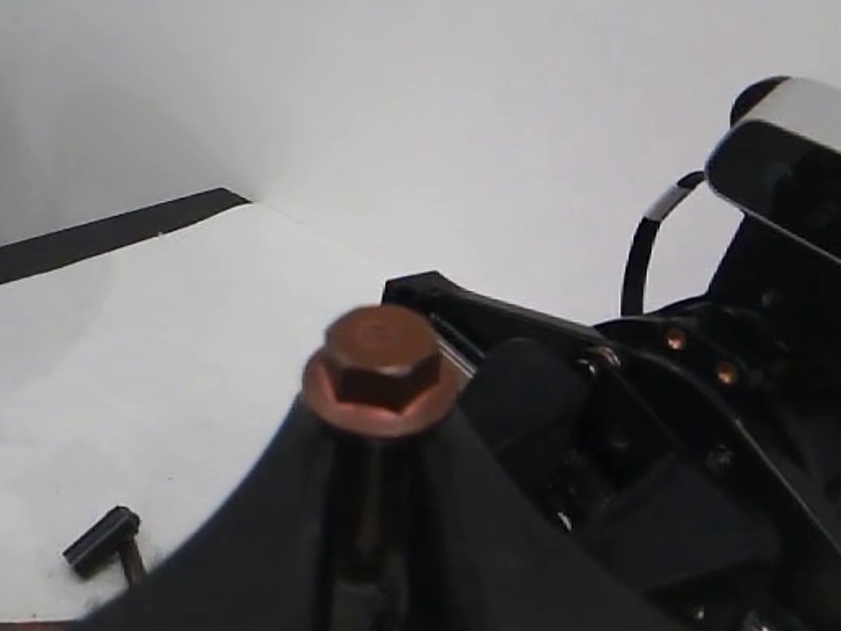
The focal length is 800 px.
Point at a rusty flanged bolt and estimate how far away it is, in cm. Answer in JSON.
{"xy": [381, 378], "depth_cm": 9.7}
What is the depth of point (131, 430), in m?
0.515
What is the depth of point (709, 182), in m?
0.177
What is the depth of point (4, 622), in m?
0.374
